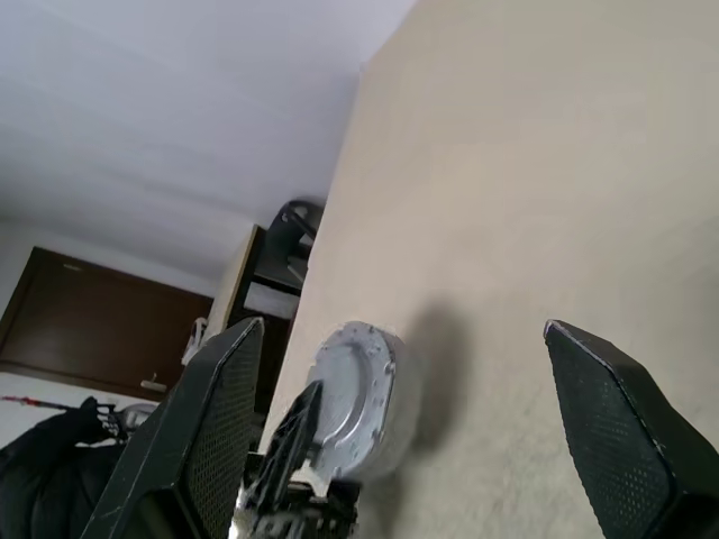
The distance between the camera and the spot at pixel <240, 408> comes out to 8.5 centimeters.
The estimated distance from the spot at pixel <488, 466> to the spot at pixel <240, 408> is 18.0 centimeters.
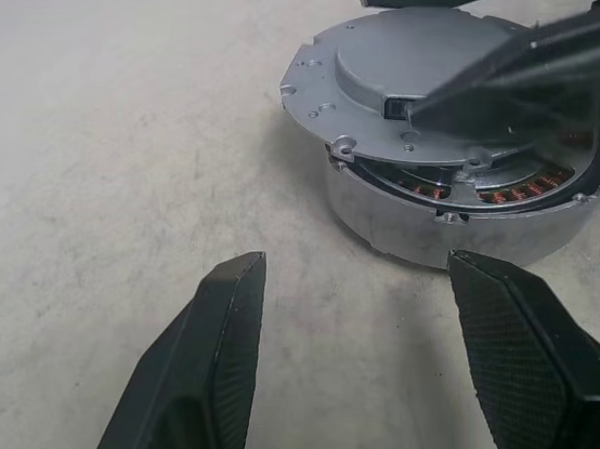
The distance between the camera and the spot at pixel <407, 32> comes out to 13.3 centimeters.
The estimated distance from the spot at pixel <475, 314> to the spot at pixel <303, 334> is 4.5 centimeters.
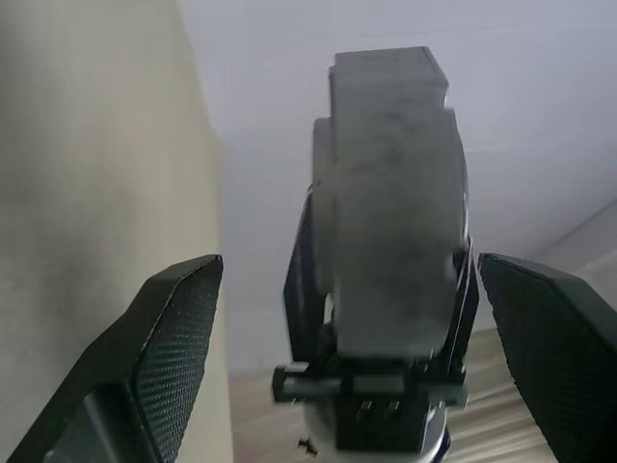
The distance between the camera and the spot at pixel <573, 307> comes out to 6.7 centimeters.
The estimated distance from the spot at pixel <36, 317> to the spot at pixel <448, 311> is 15.9 centimeters.
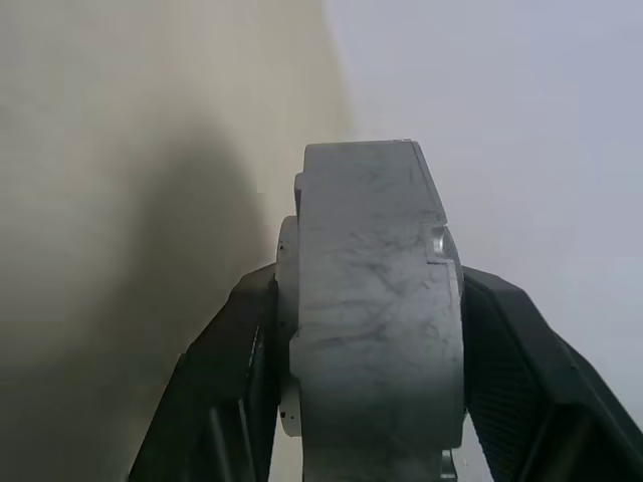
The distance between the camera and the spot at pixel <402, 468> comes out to 6.7 centimeters.
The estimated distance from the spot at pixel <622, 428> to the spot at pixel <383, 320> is 3.9 centimeters.
